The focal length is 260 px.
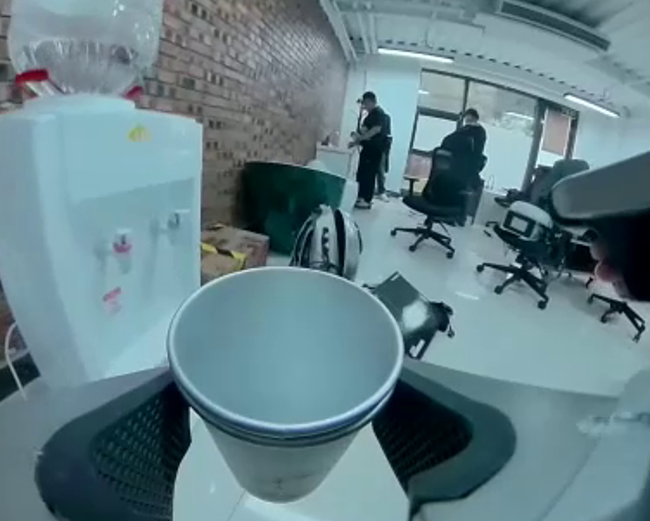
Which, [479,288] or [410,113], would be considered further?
[410,113]

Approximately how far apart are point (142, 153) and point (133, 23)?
0.647ft

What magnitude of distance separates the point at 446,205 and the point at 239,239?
200.3cm

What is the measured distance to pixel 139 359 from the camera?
350 mm

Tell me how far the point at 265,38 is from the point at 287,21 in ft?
1.457

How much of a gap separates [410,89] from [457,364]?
4319mm

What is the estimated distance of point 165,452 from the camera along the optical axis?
0.257 ft

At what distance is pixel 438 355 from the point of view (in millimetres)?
1218

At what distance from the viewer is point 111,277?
0.293 m

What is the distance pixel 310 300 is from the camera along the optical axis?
11.6 cm

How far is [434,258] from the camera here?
2.325 metres

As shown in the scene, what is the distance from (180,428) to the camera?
8.8cm

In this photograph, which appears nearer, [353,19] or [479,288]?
[479,288]

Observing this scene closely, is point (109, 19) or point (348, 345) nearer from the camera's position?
point (348, 345)

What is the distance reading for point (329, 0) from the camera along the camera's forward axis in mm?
2148

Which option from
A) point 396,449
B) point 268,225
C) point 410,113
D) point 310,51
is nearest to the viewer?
point 396,449

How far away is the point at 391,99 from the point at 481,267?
10.602 ft

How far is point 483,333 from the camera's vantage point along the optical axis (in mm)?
1441

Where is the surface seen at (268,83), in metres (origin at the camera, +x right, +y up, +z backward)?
(-0.361, 1.268, -1.595)

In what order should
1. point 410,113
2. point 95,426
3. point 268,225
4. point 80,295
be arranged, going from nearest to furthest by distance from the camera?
point 95,426
point 80,295
point 268,225
point 410,113

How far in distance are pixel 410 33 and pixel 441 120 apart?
5.077ft

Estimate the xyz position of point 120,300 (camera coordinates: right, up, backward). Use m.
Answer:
(-0.302, -0.069, -0.319)

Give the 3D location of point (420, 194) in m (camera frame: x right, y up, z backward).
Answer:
(0.985, 0.643, -2.597)
